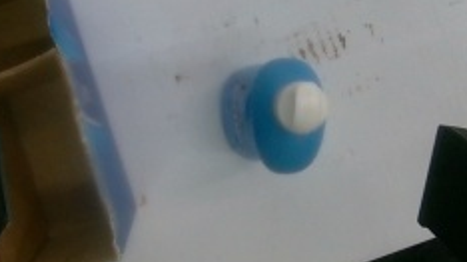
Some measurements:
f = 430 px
Operator: How far away from the viewer does the white cap sit, in cm? Digits only.
Robot: 26.7
Operator: Would you mind estimating how wide the white cap is, in cm? Digits only.
Robot: 3.0
